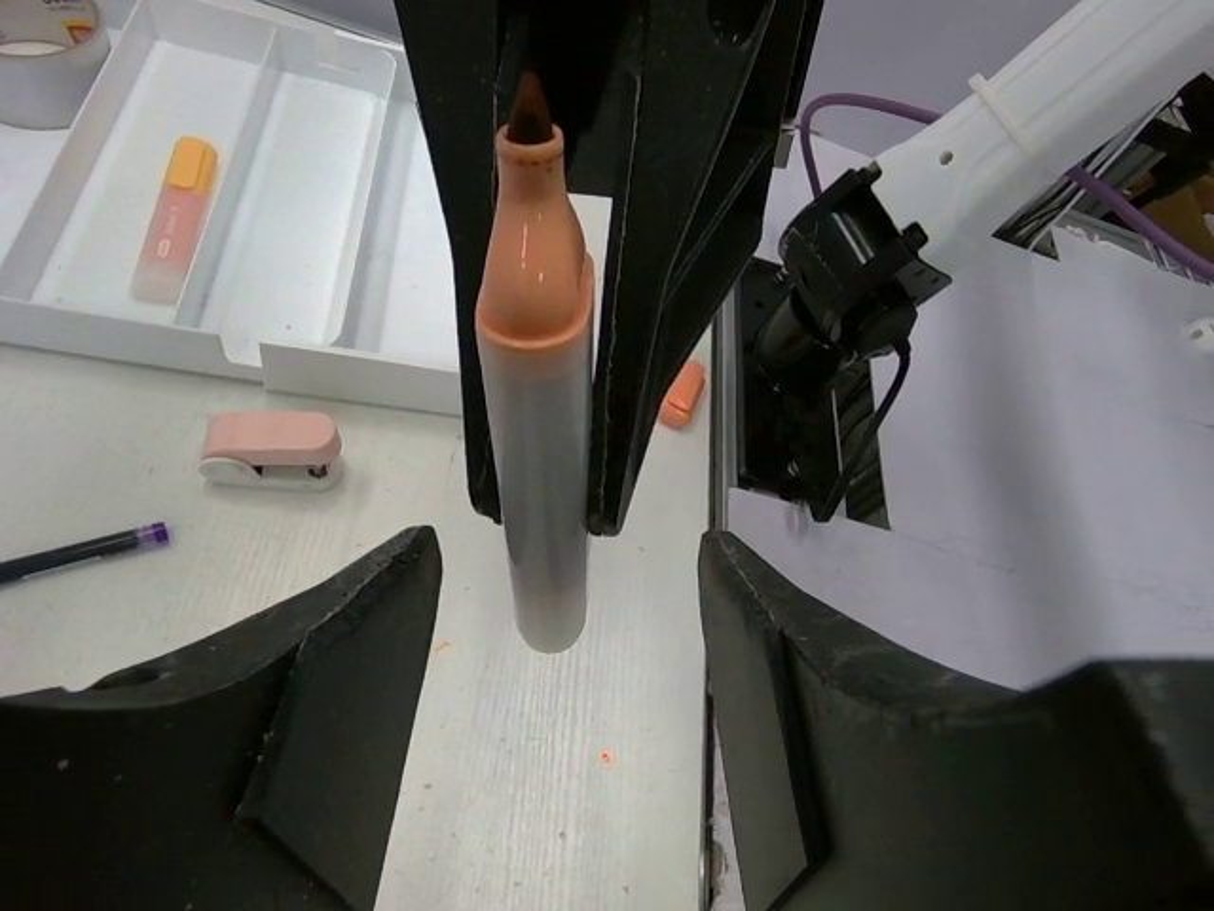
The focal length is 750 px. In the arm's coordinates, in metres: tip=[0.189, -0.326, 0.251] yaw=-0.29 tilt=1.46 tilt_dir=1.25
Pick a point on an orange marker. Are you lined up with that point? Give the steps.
Orange marker: at (537, 285)
Where the gripper would land if lowered straight down: (566, 546)
Offset right in the image ≈ -0.022 m
Offset up in the image ≈ -0.003 m
Image right, in the arm's axes = (cos(yaw), sin(yaw)) = (cos(-0.29), sin(-0.29)) = (0.958, -0.286)
Image up, in the arm's axes = (-sin(yaw), cos(yaw)) = (0.286, 0.958)
Move = offset right * image right + offset up * image up = -0.022 * (0.958, -0.286) + (-0.003) * (0.286, 0.958) = (-0.022, 0.003) m
New position = tip + move = (0.189, -0.326) + (-0.022, 0.003) = (0.167, -0.323) m
Length of the move = sqrt((-0.022)^2 + 0.003^2) = 0.022 m
Lined up (within 0.02 m)? 0.022 >= 0.02, so no
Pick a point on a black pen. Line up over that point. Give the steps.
Black pen: at (148, 536)
Where the gripper would land if lowered straight down: (566, 546)
Offset right in the image ≈ -0.144 m
Offset up in the image ≈ 0.088 m
Image right, in the arm's axes = (cos(yaw), sin(yaw)) = (cos(-0.29), sin(-0.29)) = (0.958, -0.286)
Image up, in the arm's axes = (-sin(yaw), cos(yaw)) = (0.286, 0.958)
Move = offset right * image right + offset up * image up = -0.144 * (0.958, -0.286) + 0.088 * (0.286, 0.958) = (-0.113, 0.125) m
New position = tip + move = (0.189, -0.326) + (-0.113, 0.125) = (0.076, -0.201) m
Length of the move = sqrt((-0.113)^2 + 0.125^2) = 0.169 m
Already lined up (within 0.02 m)? 0.169 >= 0.02, so no
